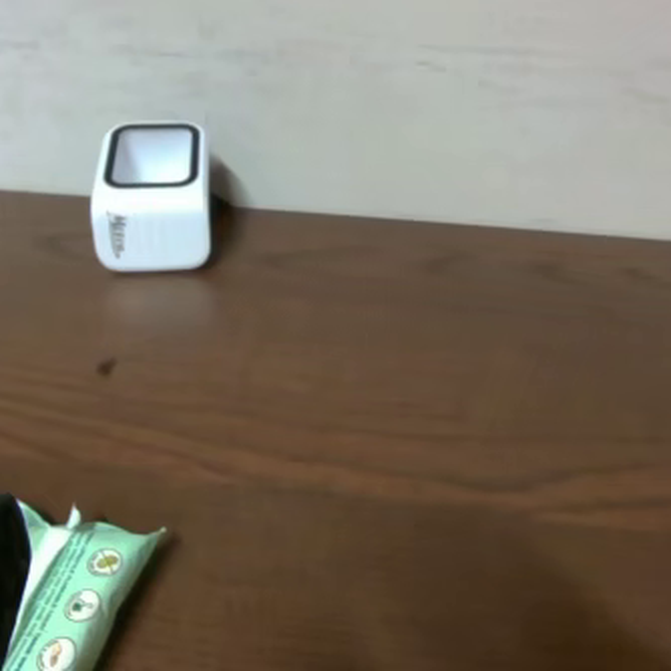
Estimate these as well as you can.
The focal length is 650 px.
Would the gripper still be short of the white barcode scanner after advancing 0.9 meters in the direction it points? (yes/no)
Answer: No
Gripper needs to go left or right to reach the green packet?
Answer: left
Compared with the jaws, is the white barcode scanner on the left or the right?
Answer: left
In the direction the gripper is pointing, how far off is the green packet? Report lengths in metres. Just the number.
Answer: 0.117
